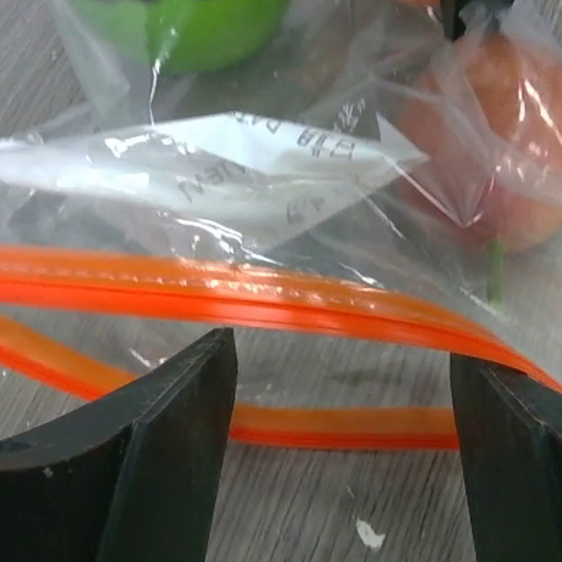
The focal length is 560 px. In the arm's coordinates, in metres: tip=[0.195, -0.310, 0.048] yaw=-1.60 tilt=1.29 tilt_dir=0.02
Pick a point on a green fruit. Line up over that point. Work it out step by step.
Green fruit: pixel (182, 0)
Spot straight below the gripper: (356, 373)
Offset right in the image ~ -0.048 m
Offset up in the image ~ 0.104 m
Image right, in the arm's axes = (cos(yaw), sin(yaw)) = (cos(-1.60), sin(-1.60)) = (-0.029, -1.000)
Image up, in the arm's axes = (-sin(yaw), cos(yaw)) = (1.000, -0.029)
Move = offset right * image right + offset up * image up = -0.048 * (-0.029, -1.000) + 0.104 * (1.000, -0.029) = (0.105, 0.045) m
Goal = tip + move = (0.195, -0.310) + (0.105, 0.045) = (0.300, -0.265) m
Length of the move = sqrt(0.105**2 + 0.045**2) = 0.114 m
Lined up to begin with (within 0.02 m)? 0.114 >= 0.02, so no
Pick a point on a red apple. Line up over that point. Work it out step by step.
Red apple: pixel (529, 93)
Spot straight below the gripper: (356, 373)
Offset right in the image ~ 0.055 m
Offset up in the image ~ 0.071 m
Image right, in the arm's axes = (cos(yaw), sin(yaw)) = (cos(-1.60), sin(-1.60)) = (-0.029, -1.000)
Image up, in the arm's axes = (-sin(yaw), cos(yaw)) = (1.000, -0.029)
Move = offset right * image right + offset up * image up = 0.055 * (-0.029, -1.000) + 0.071 * (1.000, -0.029) = (0.069, -0.057) m
Goal = tip + move = (0.195, -0.310) + (0.069, -0.057) = (0.264, -0.367) m
Length of the move = sqrt(0.069**2 + (-0.057)**2) = 0.089 m
Lined up to begin with (within 0.02 m)? 0.089 >= 0.02, so no
